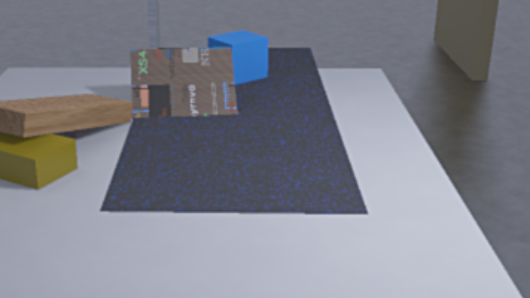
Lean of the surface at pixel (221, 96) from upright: 46 degrees
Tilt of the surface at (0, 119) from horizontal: 77 degrees
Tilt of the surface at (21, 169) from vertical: 0 degrees
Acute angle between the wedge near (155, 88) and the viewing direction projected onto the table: 81 degrees
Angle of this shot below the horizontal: 23 degrees
